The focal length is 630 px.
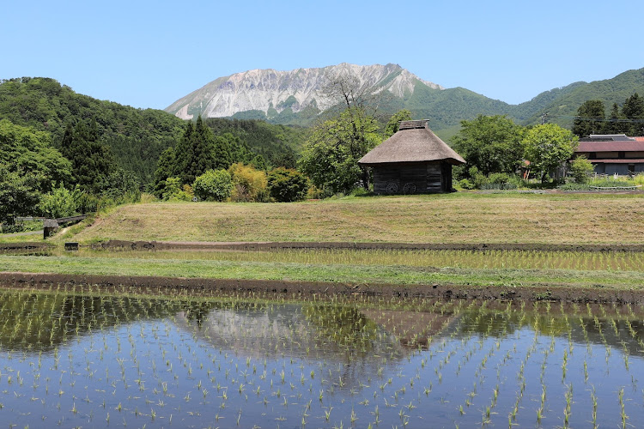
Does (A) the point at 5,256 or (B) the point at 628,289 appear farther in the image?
(A) the point at 5,256

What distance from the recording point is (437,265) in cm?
2128

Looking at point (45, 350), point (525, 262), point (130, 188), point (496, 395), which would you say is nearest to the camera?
point (496, 395)

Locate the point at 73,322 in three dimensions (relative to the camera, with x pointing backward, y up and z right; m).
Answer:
(-13.61, -2.33, -5.38)

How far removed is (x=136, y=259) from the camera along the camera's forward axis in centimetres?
2323

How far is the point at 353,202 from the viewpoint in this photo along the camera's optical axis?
40188 millimetres

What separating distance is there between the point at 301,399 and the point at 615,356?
220 inches

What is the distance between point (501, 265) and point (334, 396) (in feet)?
44.7

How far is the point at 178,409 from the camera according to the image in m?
8.21

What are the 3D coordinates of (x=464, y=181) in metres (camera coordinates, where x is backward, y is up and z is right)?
(-56.66, 2.98, 12.81)

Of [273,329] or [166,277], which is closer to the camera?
[273,329]

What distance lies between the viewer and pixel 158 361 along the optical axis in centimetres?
1048

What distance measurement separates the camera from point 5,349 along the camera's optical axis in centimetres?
1119

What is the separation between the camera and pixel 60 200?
42906mm

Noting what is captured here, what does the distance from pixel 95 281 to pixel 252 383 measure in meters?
11.1

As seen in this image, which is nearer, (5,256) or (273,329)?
(273,329)

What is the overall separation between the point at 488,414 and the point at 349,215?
29.1 m

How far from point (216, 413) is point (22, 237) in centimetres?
3083

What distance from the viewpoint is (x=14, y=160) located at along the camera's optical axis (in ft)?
185

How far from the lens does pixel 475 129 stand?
6228 centimetres

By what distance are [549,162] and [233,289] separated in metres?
43.5

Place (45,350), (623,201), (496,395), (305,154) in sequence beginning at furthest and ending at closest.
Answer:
(305,154)
(623,201)
(45,350)
(496,395)

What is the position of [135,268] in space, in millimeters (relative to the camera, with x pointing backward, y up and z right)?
(-20766, -1772, -6168)
